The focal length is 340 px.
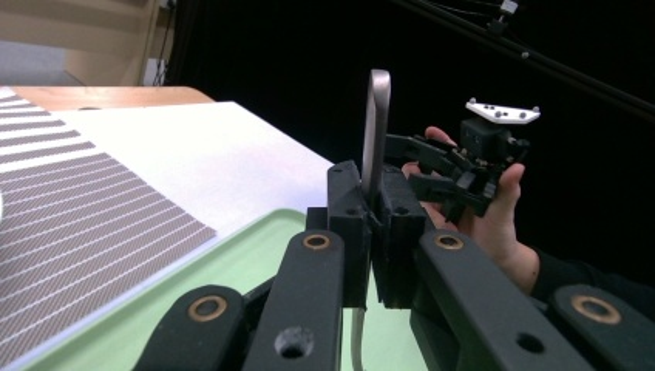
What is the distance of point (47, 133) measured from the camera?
32.9 cm

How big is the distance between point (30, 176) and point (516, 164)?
0.433 metres

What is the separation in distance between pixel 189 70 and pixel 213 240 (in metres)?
1.367

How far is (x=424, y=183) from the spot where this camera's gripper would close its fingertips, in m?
0.186

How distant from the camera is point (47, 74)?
1863 millimetres

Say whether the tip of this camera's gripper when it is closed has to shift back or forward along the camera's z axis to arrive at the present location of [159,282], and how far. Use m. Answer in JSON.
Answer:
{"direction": "forward", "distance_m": 0.118}

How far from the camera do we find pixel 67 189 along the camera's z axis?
0.281 m

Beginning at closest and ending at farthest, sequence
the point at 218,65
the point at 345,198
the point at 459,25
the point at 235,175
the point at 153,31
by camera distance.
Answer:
the point at 345,198
the point at 235,175
the point at 459,25
the point at 218,65
the point at 153,31

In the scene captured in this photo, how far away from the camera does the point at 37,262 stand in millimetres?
218

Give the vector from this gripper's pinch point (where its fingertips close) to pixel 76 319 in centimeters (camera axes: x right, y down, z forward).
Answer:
(-16.0, 7.4, 8.7)

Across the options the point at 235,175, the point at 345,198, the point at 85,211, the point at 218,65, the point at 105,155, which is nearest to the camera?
the point at 345,198

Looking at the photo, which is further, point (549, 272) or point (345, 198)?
point (549, 272)

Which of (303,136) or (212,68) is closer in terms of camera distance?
(303,136)

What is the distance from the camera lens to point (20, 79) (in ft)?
5.624

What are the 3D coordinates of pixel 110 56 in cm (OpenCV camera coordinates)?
(-103.5, -61.6, 159.3)

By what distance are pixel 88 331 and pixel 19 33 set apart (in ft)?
5.338

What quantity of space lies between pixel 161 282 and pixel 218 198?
0.145m

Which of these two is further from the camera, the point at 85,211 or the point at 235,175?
the point at 235,175

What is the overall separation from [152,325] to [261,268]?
103 millimetres

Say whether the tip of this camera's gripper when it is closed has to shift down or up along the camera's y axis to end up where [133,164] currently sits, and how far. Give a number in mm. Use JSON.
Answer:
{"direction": "up", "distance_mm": 28}

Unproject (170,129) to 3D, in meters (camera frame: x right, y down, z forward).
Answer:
(-0.209, -0.075, 0.450)

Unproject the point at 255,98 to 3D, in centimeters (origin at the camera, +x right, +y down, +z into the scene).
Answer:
(-28.2, -34.7, 134.3)

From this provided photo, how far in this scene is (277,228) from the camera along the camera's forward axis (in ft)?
1.178

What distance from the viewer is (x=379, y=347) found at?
27.6 cm

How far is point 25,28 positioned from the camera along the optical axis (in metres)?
1.270

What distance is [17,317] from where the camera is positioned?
187 millimetres

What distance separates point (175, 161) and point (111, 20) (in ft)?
5.139
